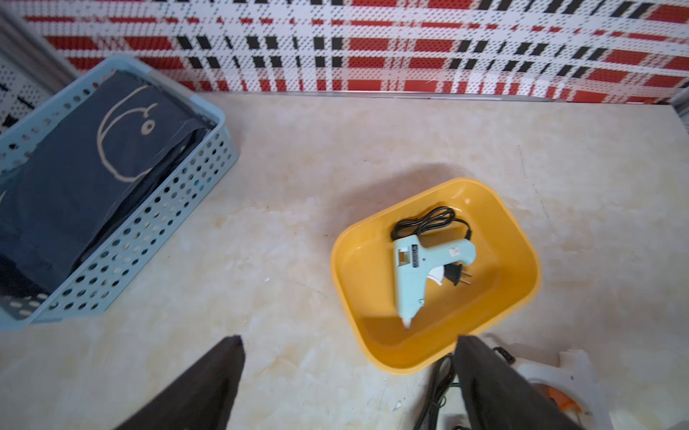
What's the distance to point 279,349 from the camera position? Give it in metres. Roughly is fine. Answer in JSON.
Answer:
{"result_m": 0.31}
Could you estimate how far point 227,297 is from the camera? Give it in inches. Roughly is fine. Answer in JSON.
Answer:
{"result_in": 13}
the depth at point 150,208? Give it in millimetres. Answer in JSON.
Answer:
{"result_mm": 289}
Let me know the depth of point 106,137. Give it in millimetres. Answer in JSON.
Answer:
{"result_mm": 302}
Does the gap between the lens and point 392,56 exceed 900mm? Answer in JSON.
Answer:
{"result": false}
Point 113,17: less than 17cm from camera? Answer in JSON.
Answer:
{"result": false}
